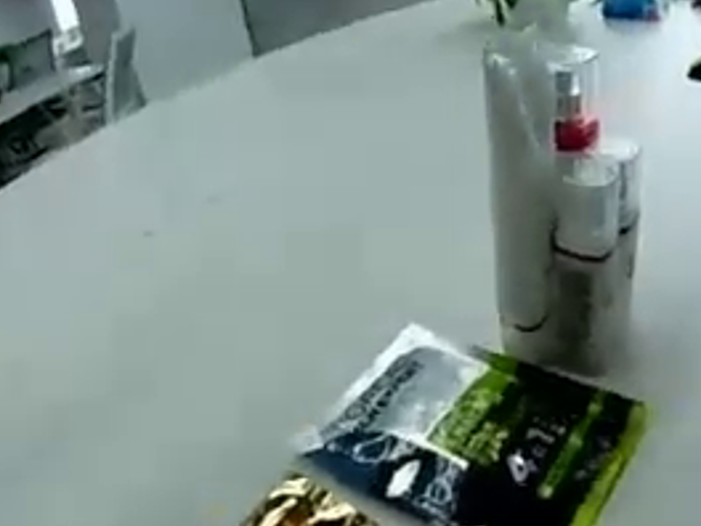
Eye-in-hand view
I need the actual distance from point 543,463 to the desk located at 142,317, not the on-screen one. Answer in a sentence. The estimated distance from the desk located at 142,317 to point 543,463 is 33.8 cm.
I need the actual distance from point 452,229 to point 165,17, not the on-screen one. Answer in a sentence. The estimated distance from point 165,17 to point 452,229 is 279.9 cm.
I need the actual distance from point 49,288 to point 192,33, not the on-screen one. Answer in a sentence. The estimated distance from point 192,33 to point 49,288 is 267.8 cm.
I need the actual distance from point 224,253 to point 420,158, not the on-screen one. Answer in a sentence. The estimated distance from point 420,158 to point 224,253 is 22.8 cm.
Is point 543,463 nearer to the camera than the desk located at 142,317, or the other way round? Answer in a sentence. Of the desk located at 142,317 and point 543,463, the one in front from the camera's view is point 543,463.
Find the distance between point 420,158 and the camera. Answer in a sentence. The camera's distance to point 420,158 comes out to 58.5 cm.
